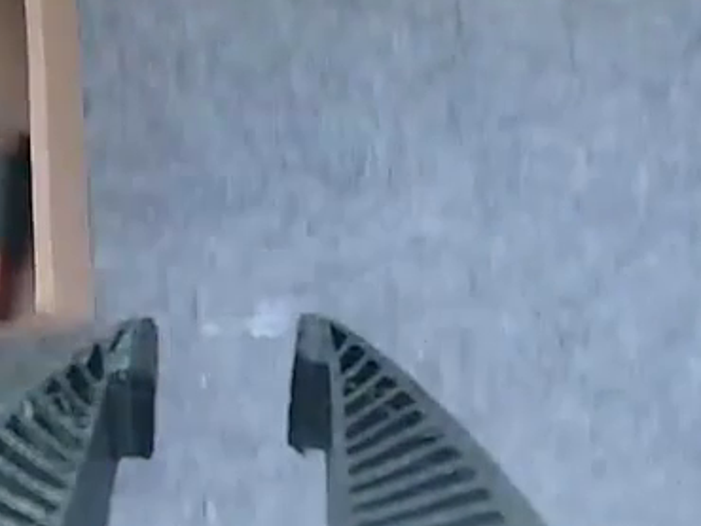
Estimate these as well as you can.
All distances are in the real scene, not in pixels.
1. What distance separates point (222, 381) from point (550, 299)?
0.130 metres.
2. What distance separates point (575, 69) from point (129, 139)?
0.185 metres.
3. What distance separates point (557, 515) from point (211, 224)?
0.168 metres.
